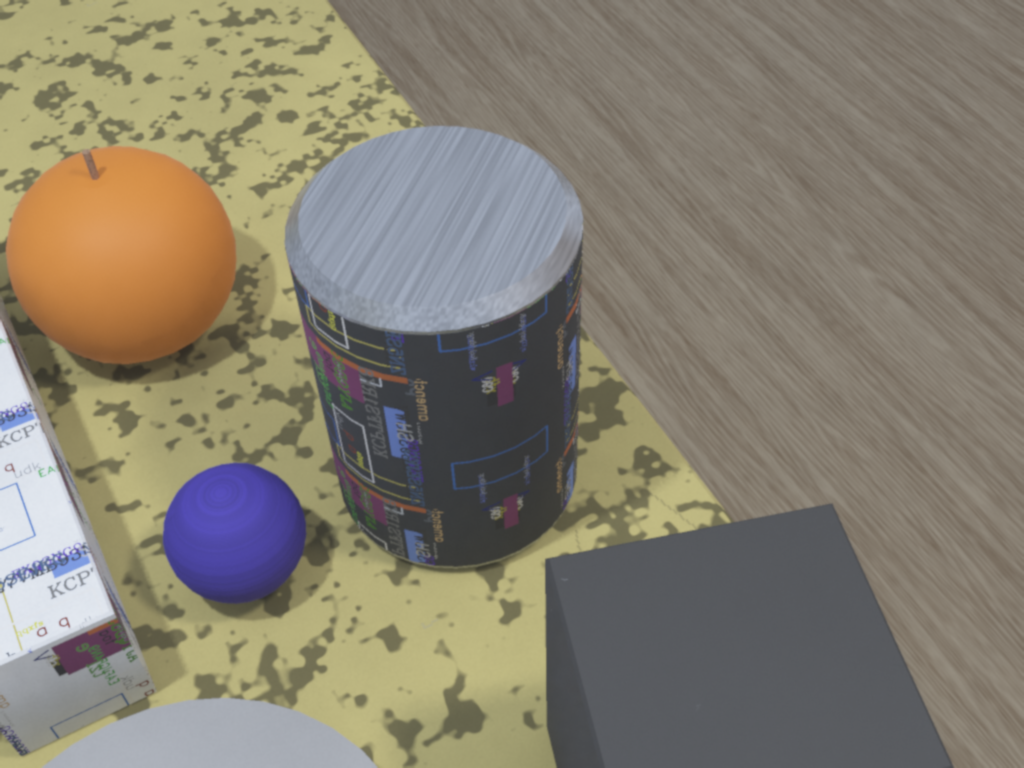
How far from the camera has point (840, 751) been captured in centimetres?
23.2

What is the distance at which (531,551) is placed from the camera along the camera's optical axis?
1.192 ft

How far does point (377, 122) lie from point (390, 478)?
0.218 m

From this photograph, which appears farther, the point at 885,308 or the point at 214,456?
the point at 885,308

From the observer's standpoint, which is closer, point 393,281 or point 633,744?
point 633,744

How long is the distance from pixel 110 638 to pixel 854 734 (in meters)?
0.184

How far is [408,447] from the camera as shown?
0.312 metres

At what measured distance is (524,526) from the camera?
13.78 inches

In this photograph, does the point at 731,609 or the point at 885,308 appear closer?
the point at 731,609

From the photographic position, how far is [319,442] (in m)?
0.392

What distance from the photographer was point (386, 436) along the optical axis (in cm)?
31.2

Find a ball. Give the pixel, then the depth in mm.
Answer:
(234, 533), 327 mm

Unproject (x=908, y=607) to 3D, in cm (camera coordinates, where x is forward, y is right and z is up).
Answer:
(107.9, 35.2, -19.8)

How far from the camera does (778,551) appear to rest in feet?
0.857

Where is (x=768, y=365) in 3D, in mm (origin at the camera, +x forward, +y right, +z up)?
(1266, 267, 19)

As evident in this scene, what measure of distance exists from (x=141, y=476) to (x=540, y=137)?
3.910ft

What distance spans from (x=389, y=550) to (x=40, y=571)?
97 millimetres

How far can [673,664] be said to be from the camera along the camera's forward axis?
0.803ft
